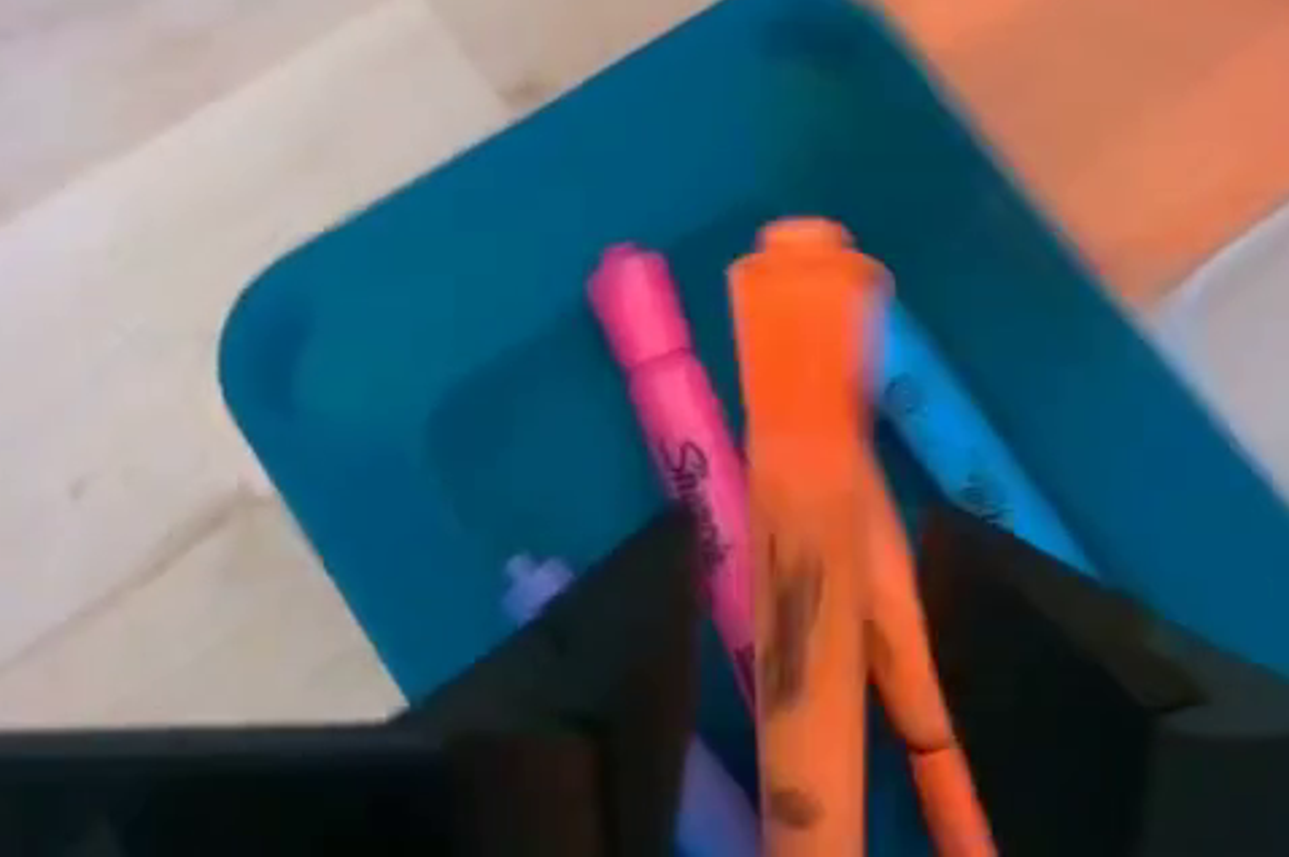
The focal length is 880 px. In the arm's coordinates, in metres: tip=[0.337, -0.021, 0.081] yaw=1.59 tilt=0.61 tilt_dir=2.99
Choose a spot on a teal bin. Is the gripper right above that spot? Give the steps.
Teal bin: at (392, 346)
Spot straight below the gripper: (736, 558)
Gap right in the picture ~ -0.067 m
Gap up in the picture ~ 0.040 m
Picture right, in the arm's axes = (cos(yaw), sin(yaw)) = (cos(1.59), sin(1.59)) = (-0.019, 1.000)
Picture up, in the arm's axes = (-sin(yaw), cos(yaw)) = (-1.000, -0.019)
Move = gap right * picture right + gap up * picture up = -0.067 * (-0.019, 1.000) + 0.040 * (-1.000, -0.019) = (-0.039, -0.068) m
New position = tip + move = (0.337, -0.021) + (-0.039, -0.068) = (0.298, -0.089) m
Length of the move = sqrt((-0.039)**2 + (-0.068)**2) = 0.078 m
Lined up (within 0.02 m)? 0.078 >= 0.02, so no
